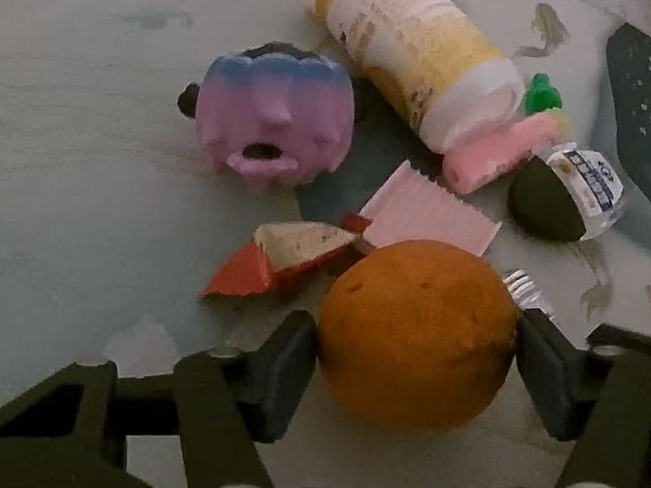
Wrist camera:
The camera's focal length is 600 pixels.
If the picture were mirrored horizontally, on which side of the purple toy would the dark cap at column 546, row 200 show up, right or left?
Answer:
Left.
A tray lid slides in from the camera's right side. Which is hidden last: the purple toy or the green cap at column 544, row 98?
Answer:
The purple toy.
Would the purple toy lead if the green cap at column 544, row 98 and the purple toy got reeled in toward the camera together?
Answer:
Yes.
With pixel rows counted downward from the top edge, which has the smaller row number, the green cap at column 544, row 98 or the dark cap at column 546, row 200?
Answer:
The green cap.
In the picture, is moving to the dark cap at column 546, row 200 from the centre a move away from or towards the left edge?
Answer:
Away from.
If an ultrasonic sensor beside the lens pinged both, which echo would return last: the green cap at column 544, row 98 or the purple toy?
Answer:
The green cap.
